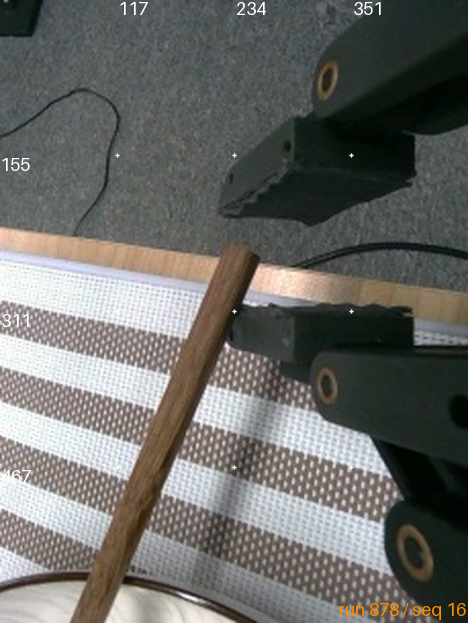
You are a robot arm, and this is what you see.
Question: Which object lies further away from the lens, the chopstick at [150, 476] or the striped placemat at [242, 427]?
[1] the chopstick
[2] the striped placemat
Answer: 2

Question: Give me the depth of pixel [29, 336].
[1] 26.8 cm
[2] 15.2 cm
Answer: 2

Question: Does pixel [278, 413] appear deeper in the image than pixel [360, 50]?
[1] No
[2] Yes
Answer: 2

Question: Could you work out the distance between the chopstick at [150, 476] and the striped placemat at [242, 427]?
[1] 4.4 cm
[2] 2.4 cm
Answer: 1

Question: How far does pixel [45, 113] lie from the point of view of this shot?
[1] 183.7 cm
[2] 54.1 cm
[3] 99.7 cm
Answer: 3

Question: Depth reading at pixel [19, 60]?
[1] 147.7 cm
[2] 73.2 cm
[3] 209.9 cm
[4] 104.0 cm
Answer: 4

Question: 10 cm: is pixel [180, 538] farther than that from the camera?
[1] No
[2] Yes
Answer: 2

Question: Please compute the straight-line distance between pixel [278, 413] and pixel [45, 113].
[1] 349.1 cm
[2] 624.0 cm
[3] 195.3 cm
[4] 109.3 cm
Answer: 4

